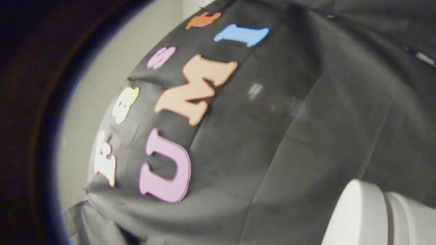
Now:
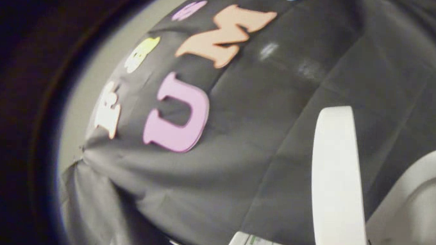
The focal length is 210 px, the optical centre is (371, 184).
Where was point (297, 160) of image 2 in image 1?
[272, 206]
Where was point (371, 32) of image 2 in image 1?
[327, 72]
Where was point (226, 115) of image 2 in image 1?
[207, 169]
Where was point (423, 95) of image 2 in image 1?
[386, 128]
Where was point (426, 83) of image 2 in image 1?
[387, 115]
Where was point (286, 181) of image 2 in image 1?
[265, 226]
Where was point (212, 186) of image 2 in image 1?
[203, 232]
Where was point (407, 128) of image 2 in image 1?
[373, 164]
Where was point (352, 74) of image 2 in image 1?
[312, 119]
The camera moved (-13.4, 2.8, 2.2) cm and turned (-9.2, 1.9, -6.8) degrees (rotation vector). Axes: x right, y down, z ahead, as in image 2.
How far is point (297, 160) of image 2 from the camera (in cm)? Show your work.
In image 1: (272, 206)
Lens distortion: too large to triangulate
Depth ≈ 65.2 cm
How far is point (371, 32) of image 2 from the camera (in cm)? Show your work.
In image 1: (327, 72)
Lens distortion: too large to triangulate
Depth ≈ 62.1 cm
